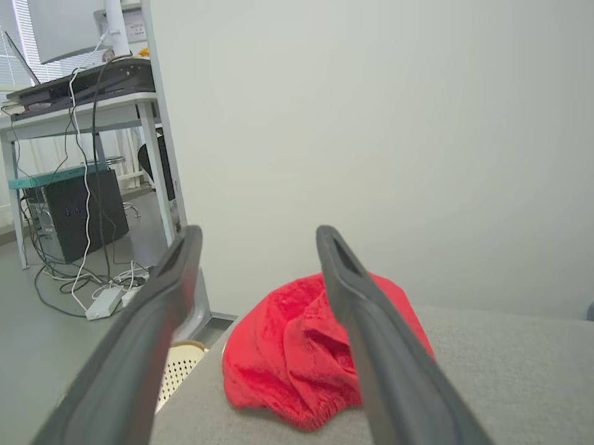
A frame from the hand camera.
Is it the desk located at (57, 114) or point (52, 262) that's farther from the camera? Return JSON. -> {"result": "point (52, 262)"}
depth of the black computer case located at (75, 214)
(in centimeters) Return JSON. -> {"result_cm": 151.0}
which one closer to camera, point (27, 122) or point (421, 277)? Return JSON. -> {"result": "point (421, 277)"}
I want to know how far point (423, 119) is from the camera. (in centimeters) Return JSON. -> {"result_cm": 61.6}
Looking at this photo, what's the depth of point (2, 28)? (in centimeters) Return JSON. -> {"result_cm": 178.3}
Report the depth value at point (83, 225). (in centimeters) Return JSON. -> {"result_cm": 155.5}
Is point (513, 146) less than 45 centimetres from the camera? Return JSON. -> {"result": false}
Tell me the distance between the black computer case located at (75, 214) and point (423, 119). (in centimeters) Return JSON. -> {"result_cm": 170.4}
